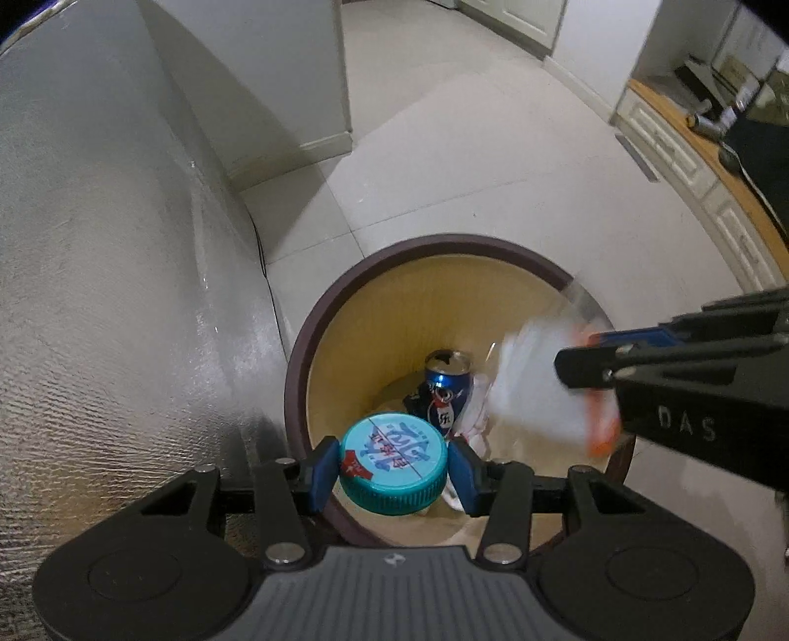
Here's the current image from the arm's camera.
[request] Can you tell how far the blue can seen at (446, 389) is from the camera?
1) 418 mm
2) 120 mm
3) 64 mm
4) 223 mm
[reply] 1)
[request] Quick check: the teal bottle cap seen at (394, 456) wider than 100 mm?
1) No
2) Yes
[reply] 1)
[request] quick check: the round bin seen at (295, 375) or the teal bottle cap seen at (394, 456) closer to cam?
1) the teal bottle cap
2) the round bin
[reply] 1)
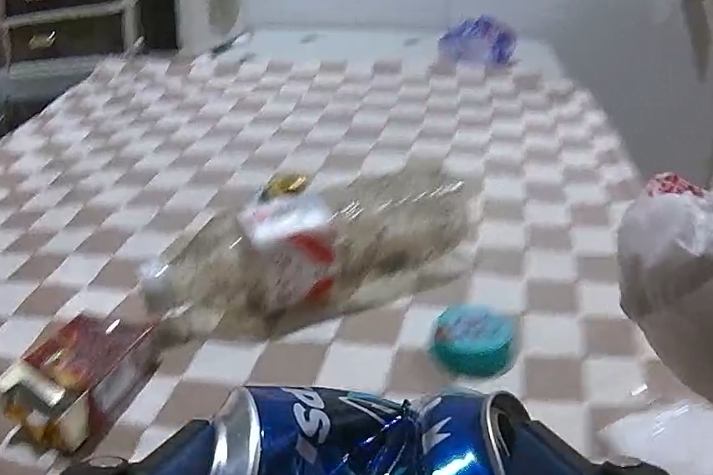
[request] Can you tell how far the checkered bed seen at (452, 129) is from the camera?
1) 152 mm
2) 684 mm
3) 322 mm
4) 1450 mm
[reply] 2)
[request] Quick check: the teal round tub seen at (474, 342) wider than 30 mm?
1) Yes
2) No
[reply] 1)
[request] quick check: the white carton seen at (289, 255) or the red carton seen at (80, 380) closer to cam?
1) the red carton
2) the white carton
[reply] 1)
